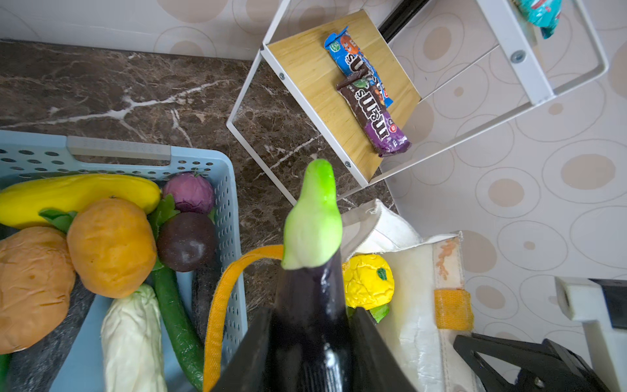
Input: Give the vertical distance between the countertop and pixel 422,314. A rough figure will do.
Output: It's 17 cm up.
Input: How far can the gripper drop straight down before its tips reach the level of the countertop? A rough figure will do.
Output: The tips are 25 cm up.
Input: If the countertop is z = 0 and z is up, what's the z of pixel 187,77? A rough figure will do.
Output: It's 0 cm up.
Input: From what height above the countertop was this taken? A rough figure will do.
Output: It's 34 cm up.
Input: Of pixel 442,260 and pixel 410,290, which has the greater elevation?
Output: Pixel 442,260 is higher.
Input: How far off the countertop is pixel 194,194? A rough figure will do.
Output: Its height is 6 cm.
